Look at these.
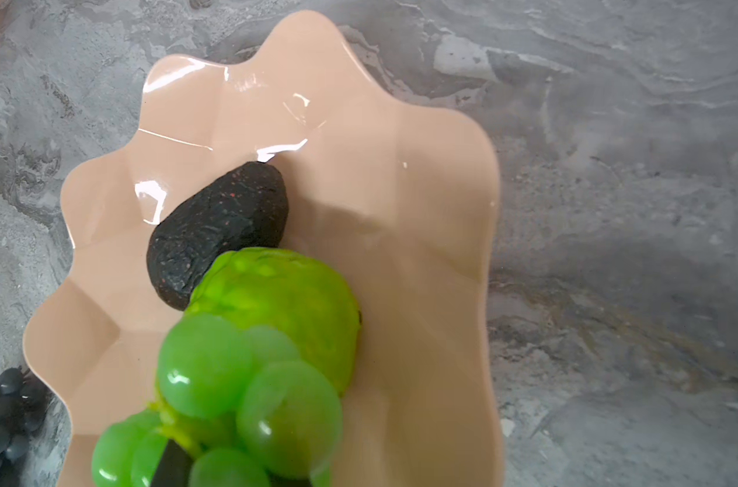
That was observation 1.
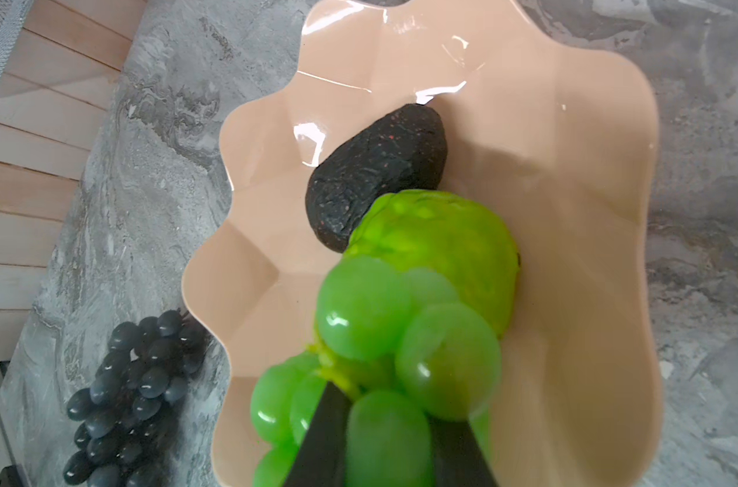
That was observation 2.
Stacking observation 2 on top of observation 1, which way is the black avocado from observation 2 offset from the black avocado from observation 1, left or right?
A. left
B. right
B
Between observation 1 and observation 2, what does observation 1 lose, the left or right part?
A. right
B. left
B
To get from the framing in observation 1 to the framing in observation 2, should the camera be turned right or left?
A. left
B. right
A
